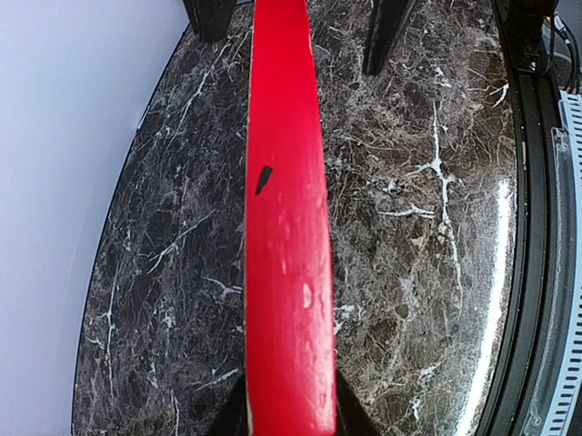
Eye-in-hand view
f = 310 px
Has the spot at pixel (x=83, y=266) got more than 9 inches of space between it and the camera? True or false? True.
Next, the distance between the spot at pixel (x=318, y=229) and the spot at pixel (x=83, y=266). About 66.3 centimeters.
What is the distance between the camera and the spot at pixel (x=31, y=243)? About 45.3 centimeters.
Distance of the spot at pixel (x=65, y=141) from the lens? About 49.5 centimeters.
